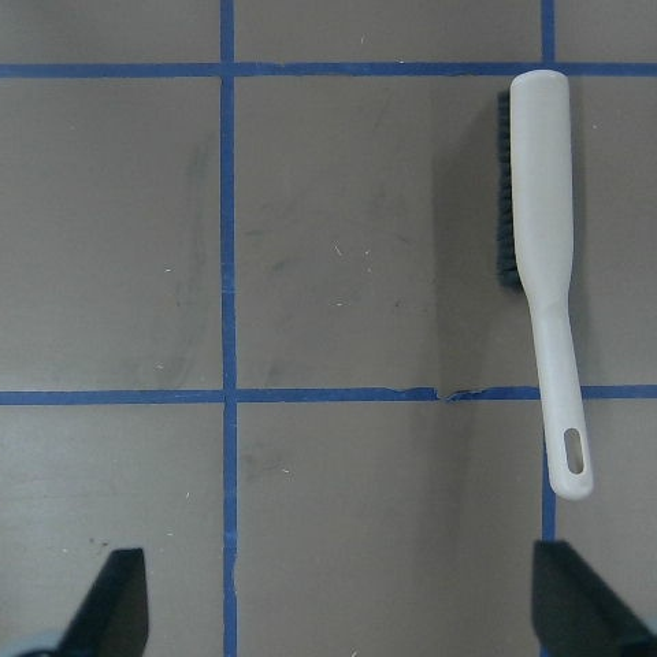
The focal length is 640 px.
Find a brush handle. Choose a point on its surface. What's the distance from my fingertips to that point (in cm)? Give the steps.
Where the fingertips would meet: at (334, 559), depth ≈ 16.0 cm
Brush handle: at (538, 92), depth ≈ 40.9 cm
Forward = object depth - fingertip depth = 40.9 - 16.0 = 24.9 cm
Right of the fingertips ≈ 15.0 cm
Down from the fingertips ≈ -21.1 cm
Distance = sqrt(forward^2 + right^2 + down^2) = sqrt(24.9^2 + 15.0^2 + (-21.1)^2) = 35.9 cm
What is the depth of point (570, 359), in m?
0.405
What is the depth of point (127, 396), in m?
0.467
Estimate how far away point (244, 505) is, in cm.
47.1
